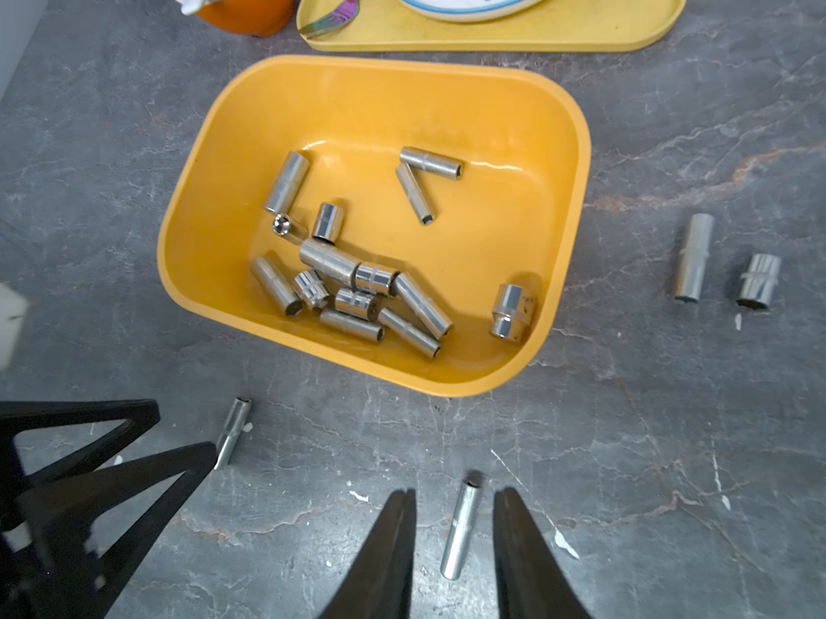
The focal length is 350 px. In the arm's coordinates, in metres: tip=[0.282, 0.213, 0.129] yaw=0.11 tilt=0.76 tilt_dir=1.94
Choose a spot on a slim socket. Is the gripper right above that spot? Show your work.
Slim socket: at (423, 306)
Where the gripper would land: (502, 454)
Gap right in the picture: about -0.045 m
Gap up in the picture: about 0.083 m
Picture right, in the arm's axes = (cos(yaw), sin(yaw)) = (cos(0.11), sin(0.11)) = (0.994, 0.110)
Picture up, in the arm's axes = (-sin(yaw), cos(yaw)) = (-0.110, 0.994)
Move = gap right * picture right + gap up * picture up = -0.045 * (0.994, 0.110) + 0.083 * (-0.110, 0.994) = (-0.054, 0.078) m
Target = tip + move = (0.282, 0.213) + (-0.054, 0.078) = (0.228, 0.291) m
Length of the move = sqrt((-0.054)^2 + 0.078^2) = 0.095 m
Lined up (within 0.02 m)? 0.095 >= 0.02, so no
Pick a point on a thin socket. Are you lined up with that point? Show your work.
Thin socket: at (292, 173)
Where the gripper would land: (502, 454)
Gap right in the picture: about -0.154 m
Gap up in the picture: about 0.189 m
Picture right, in the arm's axes = (cos(yaw), sin(yaw)) = (cos(0.11), sin(0.11)) = (0.994, 0.110)
Picture up, in the arm's axes = (-sin(yaw), cos(yaw)) = (-0.110, 0.994)
Move = gap right * picture right + gap up * picture up = -0.154 * (0.994, 0.110) + 0.189 * (-0.110, 0.994) = (-0.174, 0.171) m
Target = tip + move = (0.282, 0.213) + (-0.174, 0.171) = (0.108, 0.384) m
Length of the move = sqrt((-0.174)^2 + 0.171^2) = 0.244 m
Lined up (within 0.02 m)? 0.244 >= 0.02, so no
